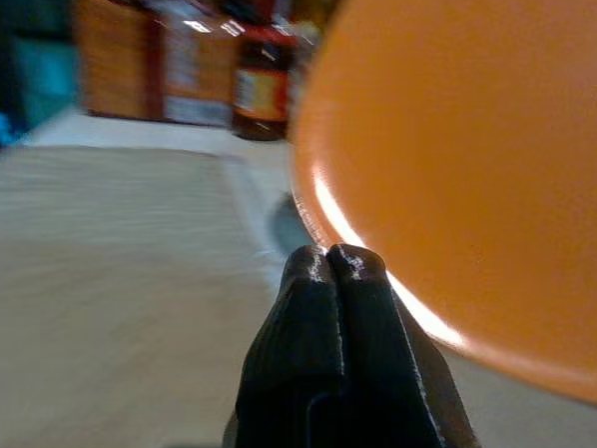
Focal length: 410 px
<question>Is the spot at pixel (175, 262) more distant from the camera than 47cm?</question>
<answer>no</answer>
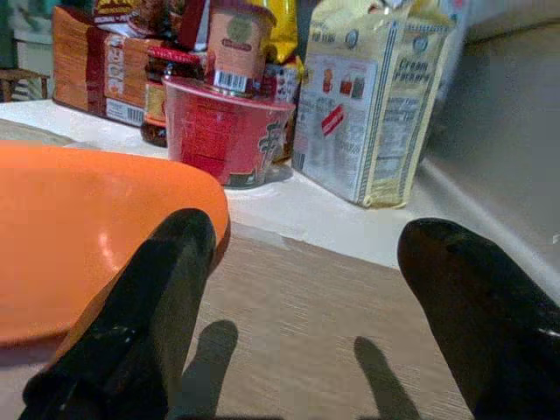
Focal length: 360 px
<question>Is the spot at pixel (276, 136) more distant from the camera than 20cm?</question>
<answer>yes</answer>
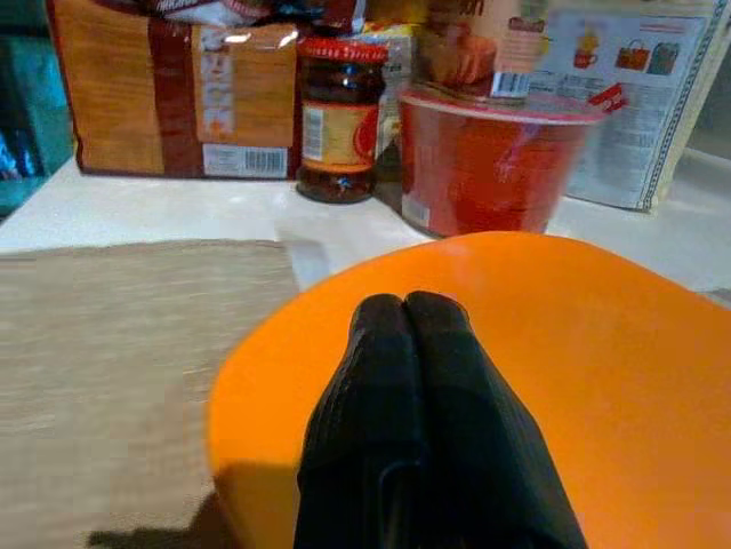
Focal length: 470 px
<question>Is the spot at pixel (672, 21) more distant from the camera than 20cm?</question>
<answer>yes</answer>
